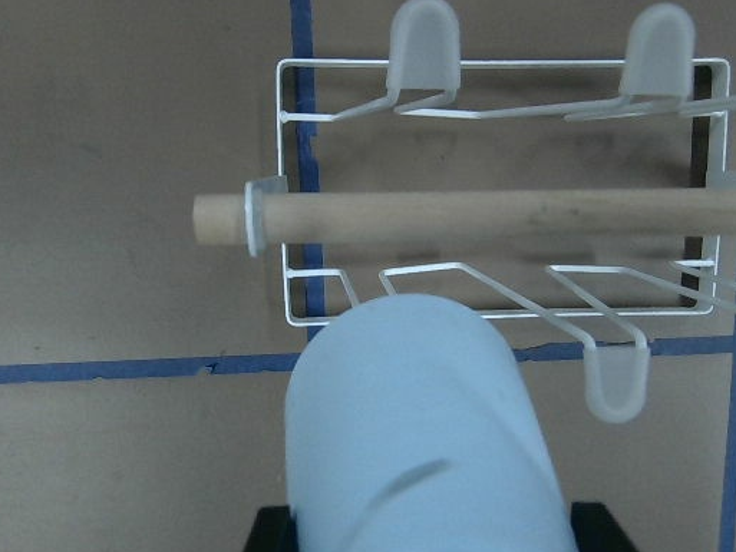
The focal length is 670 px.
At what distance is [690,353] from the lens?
37.1 cm

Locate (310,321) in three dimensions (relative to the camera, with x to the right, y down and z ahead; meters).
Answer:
(-0.030, 0.024, 0.348)

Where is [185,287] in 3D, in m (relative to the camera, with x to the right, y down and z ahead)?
(-0.095, 0.006, 0.352)

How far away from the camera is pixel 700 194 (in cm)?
18.4

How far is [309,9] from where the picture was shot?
335mm

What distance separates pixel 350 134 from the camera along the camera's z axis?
1.128ft

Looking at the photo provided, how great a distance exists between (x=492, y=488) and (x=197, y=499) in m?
0.27

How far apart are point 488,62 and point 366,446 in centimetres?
24.5

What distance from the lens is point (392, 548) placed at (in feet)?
0.45

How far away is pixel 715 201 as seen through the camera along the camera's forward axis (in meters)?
0.18

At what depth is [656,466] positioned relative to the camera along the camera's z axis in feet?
1.25

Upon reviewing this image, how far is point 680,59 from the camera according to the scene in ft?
0.62

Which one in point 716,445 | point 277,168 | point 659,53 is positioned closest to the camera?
point 659,53

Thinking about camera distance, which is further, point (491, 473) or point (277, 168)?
point (277, 168)

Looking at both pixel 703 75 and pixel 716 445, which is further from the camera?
pixel 716 445

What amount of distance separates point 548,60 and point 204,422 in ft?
0.86

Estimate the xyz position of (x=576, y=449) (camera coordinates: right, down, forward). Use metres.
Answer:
(0.119, 0.099, 0.376)

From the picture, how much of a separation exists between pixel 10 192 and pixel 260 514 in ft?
0.87

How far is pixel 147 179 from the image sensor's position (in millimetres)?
343

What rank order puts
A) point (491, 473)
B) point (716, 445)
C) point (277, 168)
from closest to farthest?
1. point (491, 473)
2. point (277, 168)
3. point (716, 445)

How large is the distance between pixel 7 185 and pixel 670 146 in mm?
343

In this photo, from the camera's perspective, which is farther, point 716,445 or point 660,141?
point 716,445

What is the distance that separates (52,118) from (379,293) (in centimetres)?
18.6
